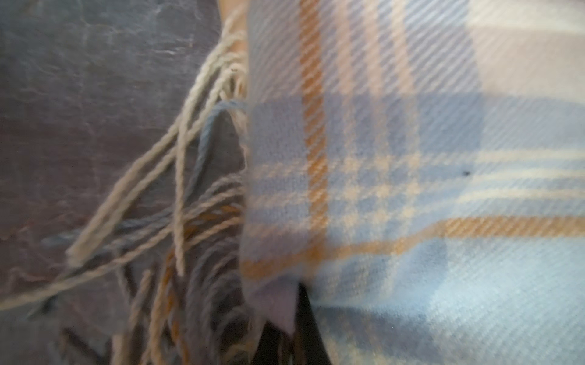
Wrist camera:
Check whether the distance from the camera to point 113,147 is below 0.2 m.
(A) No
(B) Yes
(B) Yes
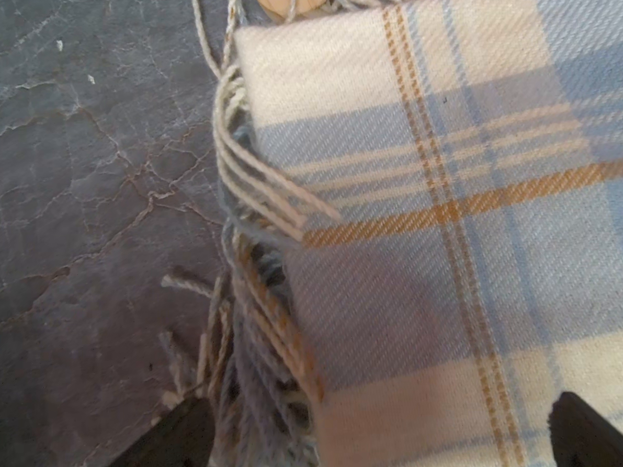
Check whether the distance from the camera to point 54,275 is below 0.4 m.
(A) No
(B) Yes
(B) Yes
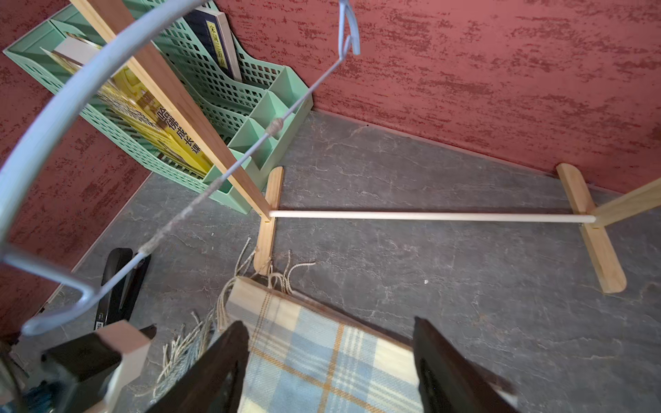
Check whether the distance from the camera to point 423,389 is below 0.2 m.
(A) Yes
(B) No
(A) Yes
